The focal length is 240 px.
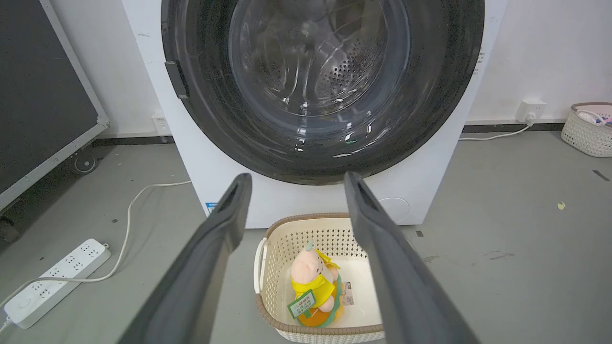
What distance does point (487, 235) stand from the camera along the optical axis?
2.140ft

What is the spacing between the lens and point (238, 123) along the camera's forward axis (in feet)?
1.457

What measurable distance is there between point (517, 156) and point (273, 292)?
3.600 ft

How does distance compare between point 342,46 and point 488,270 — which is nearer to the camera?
point 342,46

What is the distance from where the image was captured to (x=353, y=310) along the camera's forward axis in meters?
0.512

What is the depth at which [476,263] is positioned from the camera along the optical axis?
1.935ft

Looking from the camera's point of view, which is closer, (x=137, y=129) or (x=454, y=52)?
(x=454, y=52)

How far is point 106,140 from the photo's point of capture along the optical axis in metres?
1.163

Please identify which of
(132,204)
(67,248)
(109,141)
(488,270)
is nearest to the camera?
(488,270)

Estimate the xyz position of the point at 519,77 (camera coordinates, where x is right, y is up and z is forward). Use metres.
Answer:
(0.909, 0.372, 0.924)

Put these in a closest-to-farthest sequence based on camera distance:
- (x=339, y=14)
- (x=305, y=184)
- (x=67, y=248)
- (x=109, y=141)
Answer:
(x=339, y=14), (x=305, y=184), (x=67, y=248), (x=109, y=141)

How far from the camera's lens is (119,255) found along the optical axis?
666 mm

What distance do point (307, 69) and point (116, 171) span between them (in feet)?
3.365

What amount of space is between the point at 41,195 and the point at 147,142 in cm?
45.7

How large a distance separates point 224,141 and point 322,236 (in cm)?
32.9

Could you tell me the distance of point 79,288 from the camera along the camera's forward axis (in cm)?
59.1

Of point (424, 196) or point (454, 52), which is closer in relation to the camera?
point (454, 52)

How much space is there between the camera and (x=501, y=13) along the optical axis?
342 mm

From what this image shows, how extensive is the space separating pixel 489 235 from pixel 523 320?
23.3 cm

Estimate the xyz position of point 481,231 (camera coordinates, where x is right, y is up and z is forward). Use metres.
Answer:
(0.530, -0.193, 0.668)

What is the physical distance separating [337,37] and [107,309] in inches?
31.81

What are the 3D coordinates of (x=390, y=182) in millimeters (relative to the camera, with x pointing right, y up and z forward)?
(213, -41, 559)

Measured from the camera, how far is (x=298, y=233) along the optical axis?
0.567 metres
